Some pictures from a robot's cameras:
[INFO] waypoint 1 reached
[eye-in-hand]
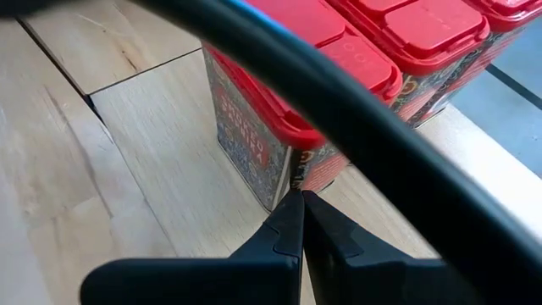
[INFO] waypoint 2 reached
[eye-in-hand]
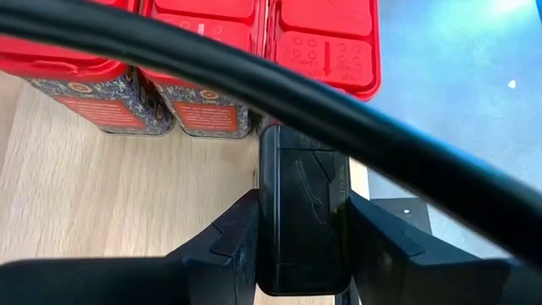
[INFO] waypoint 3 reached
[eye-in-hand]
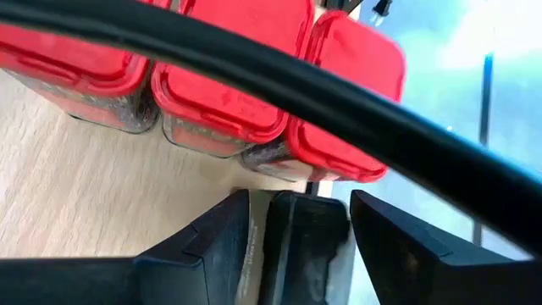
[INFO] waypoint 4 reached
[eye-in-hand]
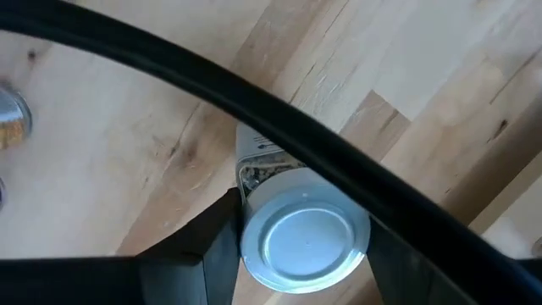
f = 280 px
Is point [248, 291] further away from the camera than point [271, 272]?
Yes.
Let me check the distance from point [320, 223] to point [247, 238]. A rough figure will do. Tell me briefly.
Straight line: 2 centimetres.
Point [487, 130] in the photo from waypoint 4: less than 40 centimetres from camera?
Yes.
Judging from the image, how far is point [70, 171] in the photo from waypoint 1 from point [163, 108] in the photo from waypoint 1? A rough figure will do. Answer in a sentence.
They're about 9 centimetres apart.
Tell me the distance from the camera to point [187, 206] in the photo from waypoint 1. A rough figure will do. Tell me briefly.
Maybe 14 centimetres.
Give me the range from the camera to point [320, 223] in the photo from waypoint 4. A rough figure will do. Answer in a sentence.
I'd say 9 centimetres.
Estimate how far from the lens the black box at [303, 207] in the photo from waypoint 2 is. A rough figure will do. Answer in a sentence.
I'd say 9 centimetres.
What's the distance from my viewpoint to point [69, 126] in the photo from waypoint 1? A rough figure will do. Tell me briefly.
Estimated at 21 centimetres.
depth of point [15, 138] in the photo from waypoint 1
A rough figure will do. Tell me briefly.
20 centimetres or so.
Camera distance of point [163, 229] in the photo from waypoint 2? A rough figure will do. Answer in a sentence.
That's 16 centimetres.
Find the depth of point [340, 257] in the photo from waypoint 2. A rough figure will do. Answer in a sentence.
That's 9 centimetres.
